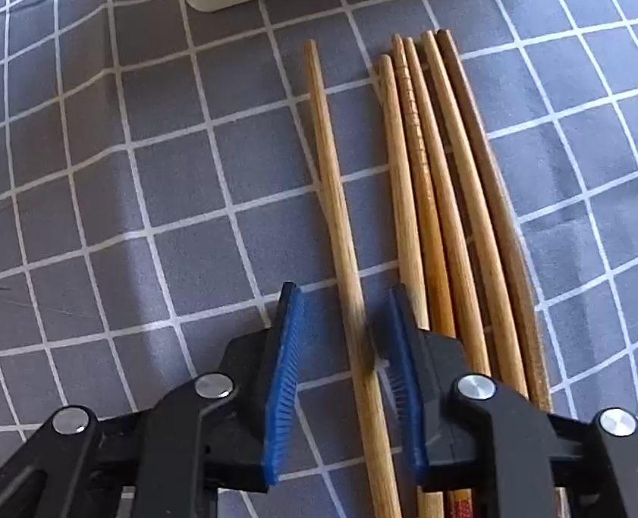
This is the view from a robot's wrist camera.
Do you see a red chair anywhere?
no
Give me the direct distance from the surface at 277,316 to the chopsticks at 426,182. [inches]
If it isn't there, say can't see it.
2.2 inches
